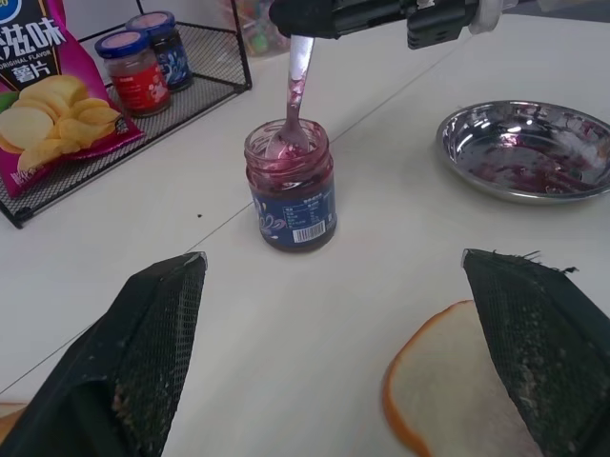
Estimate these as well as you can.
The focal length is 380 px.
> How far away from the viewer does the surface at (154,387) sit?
About 6.9 cm.
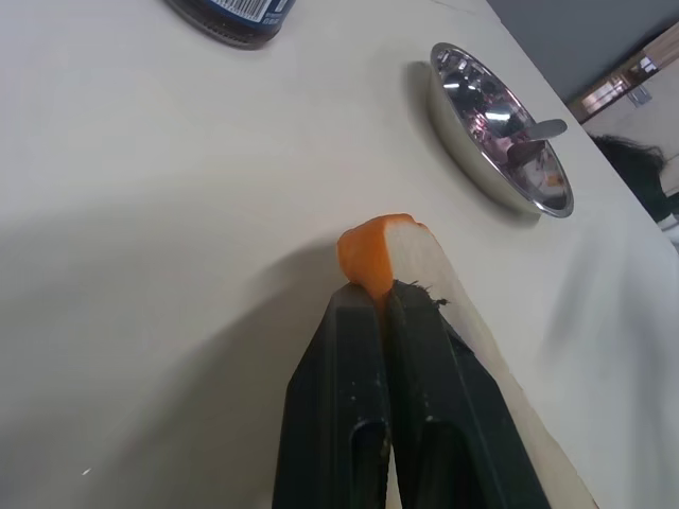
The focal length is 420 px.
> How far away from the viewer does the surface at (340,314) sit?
About 7.6 cm.
